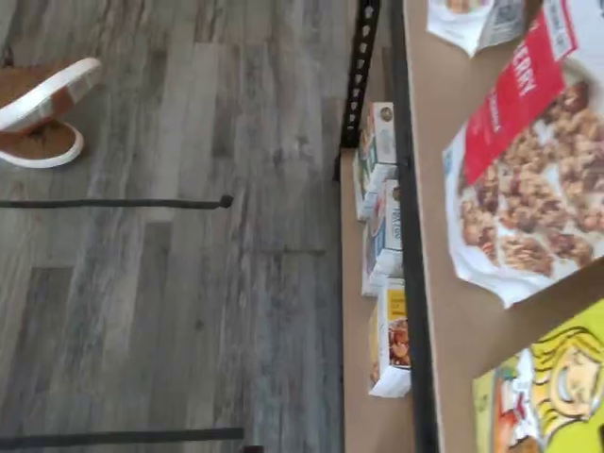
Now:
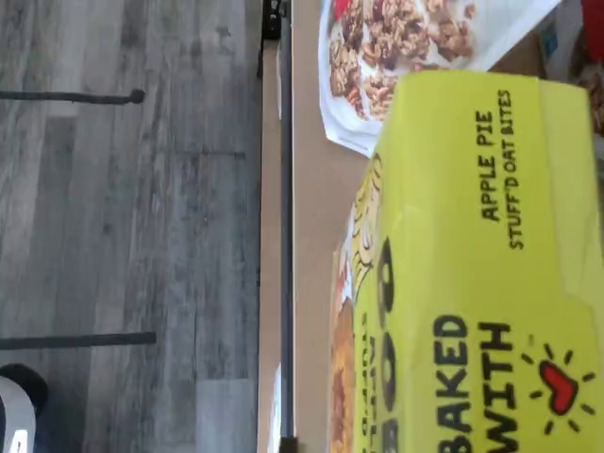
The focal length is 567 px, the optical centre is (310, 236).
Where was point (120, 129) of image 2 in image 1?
[210, 232]
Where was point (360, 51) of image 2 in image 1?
[496, 215]
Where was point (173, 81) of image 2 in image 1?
[257, 186]
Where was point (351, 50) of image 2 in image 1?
[486, 212]
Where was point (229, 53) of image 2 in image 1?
[308, 159]
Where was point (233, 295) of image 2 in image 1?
[316, 390]
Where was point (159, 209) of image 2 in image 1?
[245, 305]
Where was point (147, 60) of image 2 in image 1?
[235, 169]
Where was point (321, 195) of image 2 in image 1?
[456, 328]
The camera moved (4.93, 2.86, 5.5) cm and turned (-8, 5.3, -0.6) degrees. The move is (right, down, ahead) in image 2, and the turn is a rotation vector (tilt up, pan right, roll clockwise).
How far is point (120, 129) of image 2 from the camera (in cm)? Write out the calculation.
Match in image 1: (210, 232)
Lens distortion: small
Corrected for the turn = (210, 232) rotated by (8, -5.3, 0.6) degrees = (154, 150)
Shift in x = 154 − 120 = 34 px
Pixels from centre = 154 − 310 = -156 px
Depth = (focal length × move right − pixels from centre × move ahead) / shift = (567 × 4.93 − (-156) × 5.5) / 34 = (2795.31 − (-858)) / 34 = 3653.31 / 34 = 107.5 cm
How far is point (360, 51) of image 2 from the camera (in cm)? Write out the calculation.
Match in image 1: (496, 215)
Lens distortion: small
Corrected for the turn = (496, 215) rotated by (8, -5.3, 0.6) degrees = (442, 138)
Shift in y = 138 − 51 = 87 px
Pixels from centre = 138 − 236 = -98 px
Depth = (focal length × move down − pixels from centre × move ahead) / shift = (567 × 2.86 − (-98) × 5.5) / 87 = (1621.62 − (-539)) / 87 = 2160.62 / 87 = 24.8 cm
